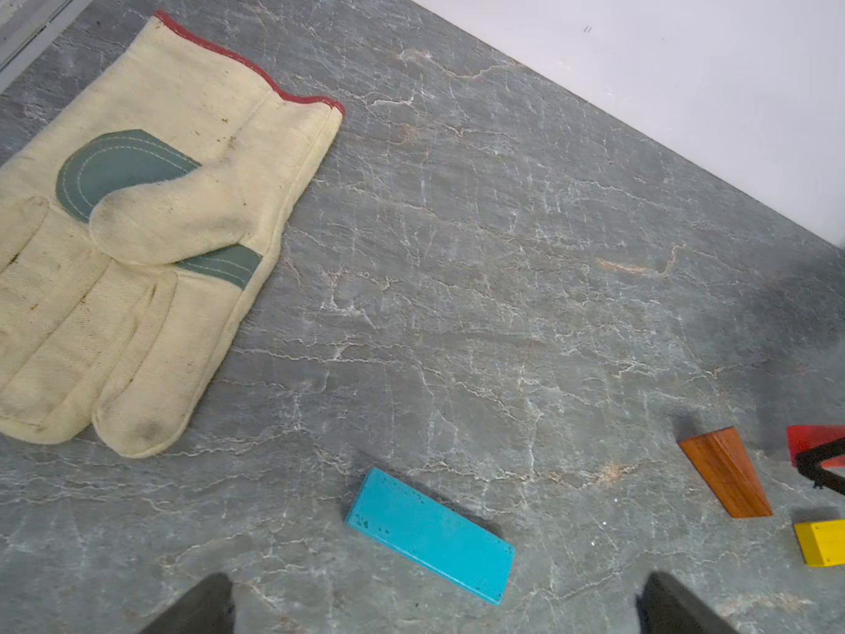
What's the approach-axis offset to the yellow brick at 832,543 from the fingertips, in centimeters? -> About 16.0 centimeters.
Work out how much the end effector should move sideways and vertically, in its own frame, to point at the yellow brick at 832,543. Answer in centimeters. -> The gripper should go 30.5 centimeters right and 16.9 centimeters down.
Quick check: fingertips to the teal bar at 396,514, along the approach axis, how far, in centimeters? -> About 9.6 centimeters, forward only.
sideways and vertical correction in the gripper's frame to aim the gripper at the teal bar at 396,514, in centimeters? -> To line the gripper up with the teal bar at 396,514 in its own frame, it should move 1.7 centimeters left and 7.5 centimeters down.
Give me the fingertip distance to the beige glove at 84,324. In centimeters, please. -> Looks like 20.3 centimeters.
